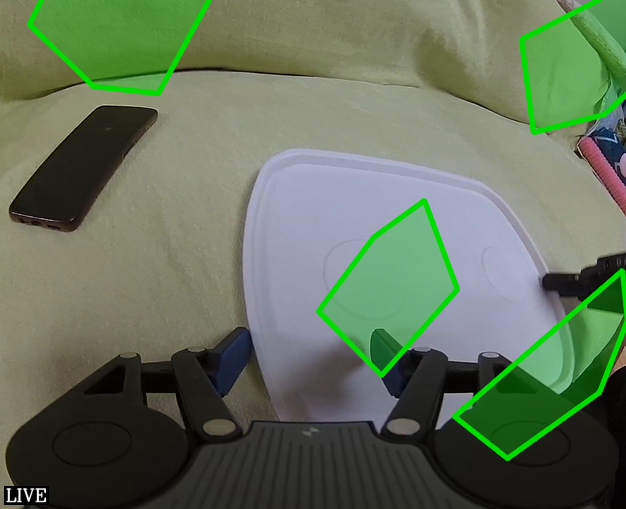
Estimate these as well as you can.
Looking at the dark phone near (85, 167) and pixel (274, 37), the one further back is pixel (274, 37).
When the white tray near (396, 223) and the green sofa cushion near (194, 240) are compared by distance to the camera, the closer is the green sofa cushion.
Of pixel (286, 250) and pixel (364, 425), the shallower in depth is pixel (364, 425).
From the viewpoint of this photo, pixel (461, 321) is 8.0 inches away.
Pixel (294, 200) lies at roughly 9.2 inches from the camera.
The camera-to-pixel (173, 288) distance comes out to 6.9 inches.
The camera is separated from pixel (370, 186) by 10.4 inches.
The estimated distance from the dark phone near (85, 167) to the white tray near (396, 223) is 10.2 inches.
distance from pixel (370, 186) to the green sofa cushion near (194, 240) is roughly 6.0 inches
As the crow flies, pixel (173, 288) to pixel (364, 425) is 5.9 inches.
